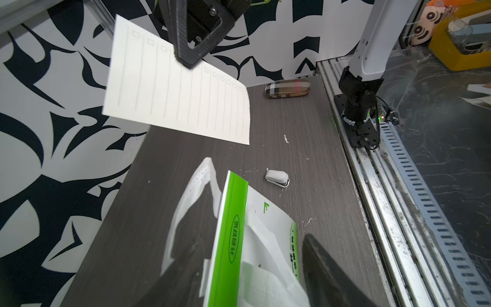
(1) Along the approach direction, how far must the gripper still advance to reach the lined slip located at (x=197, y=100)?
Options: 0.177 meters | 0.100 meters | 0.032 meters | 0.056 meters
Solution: 0.100 meters
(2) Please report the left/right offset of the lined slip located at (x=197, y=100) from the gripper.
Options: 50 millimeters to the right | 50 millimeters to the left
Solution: 50 millimeters to the left
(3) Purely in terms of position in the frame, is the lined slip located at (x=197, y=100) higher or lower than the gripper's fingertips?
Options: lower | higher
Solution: higher
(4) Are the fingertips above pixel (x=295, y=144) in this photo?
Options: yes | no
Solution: no
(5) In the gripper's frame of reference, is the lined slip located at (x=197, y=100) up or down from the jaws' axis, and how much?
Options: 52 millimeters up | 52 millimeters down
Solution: 52 millimeters up
